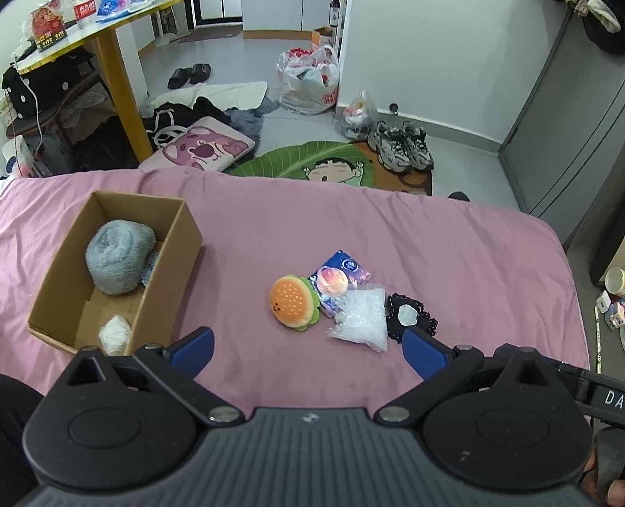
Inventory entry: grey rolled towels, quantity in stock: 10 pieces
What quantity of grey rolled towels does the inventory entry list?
10 pieces
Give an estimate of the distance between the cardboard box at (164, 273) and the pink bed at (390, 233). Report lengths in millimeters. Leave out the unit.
300
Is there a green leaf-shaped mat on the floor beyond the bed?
Yes, a green leaf-shaped mat is on the floor.
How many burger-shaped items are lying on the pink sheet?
There is one burger-shaped item.
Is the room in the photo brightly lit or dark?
Brightly lit
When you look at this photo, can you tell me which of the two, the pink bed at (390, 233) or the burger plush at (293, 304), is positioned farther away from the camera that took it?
pink bed
